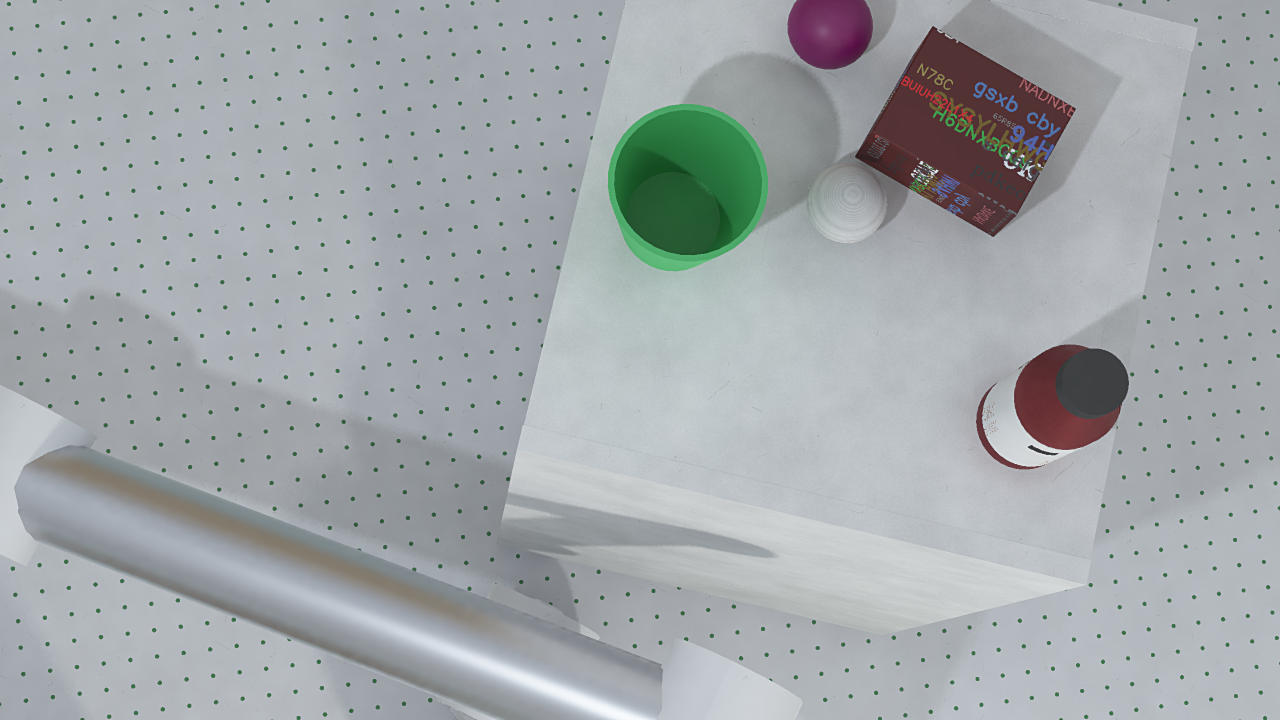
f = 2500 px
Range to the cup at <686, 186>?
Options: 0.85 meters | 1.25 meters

1.25 meters

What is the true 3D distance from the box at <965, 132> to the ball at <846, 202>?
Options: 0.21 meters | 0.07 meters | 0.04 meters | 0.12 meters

0.07 meters

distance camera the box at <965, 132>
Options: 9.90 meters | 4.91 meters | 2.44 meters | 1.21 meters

1.21 meters

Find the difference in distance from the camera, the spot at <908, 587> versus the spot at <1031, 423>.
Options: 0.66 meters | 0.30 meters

0.30 meters

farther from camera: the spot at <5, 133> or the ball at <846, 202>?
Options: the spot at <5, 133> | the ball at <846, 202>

the spot at <5, 133>

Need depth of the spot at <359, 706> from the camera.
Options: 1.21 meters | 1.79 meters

1.79 meters

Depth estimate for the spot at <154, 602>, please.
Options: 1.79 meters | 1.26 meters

1.79 meters

